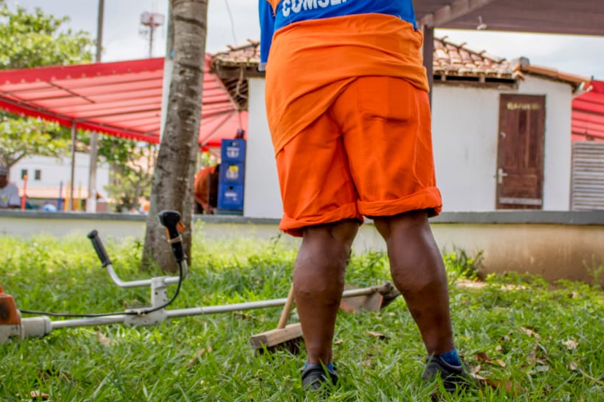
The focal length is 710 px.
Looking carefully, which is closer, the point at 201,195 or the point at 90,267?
the point at 90,267

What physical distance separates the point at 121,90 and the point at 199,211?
2814 millimetres

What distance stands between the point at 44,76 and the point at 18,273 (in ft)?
20.8

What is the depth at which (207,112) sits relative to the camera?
17547 mm

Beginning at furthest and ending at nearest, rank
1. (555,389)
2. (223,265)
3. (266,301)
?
(223,265) → (266,301) → (555,389)

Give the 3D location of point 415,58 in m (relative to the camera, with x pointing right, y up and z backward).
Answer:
(0.36, 0.45, -2.25)

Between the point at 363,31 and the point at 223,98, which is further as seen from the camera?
the point at 223,98

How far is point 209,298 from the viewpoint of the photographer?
14.1 ft

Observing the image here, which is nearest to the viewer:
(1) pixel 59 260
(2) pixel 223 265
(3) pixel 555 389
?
(3) pixel 555 389

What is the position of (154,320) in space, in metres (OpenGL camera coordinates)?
(-0.66, -0.53, -3.25)

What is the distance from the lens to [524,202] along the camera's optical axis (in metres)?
11.9

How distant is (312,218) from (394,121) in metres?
0.39

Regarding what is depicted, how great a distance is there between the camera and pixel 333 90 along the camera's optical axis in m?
2.15

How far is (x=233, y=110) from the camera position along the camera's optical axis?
58.2 feet

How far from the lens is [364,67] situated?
2128mm

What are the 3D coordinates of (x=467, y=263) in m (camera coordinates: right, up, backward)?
(1.49, -0.56, -6.37)

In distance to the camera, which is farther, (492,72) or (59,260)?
(492,72)

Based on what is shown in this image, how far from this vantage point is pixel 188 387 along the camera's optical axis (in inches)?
83.6

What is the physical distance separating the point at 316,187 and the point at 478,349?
106 centimetres

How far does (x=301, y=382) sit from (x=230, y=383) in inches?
8.6

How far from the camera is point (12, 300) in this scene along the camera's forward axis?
9.66 ft

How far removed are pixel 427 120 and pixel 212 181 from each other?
1148cm

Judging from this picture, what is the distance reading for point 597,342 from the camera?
2701 millimetres
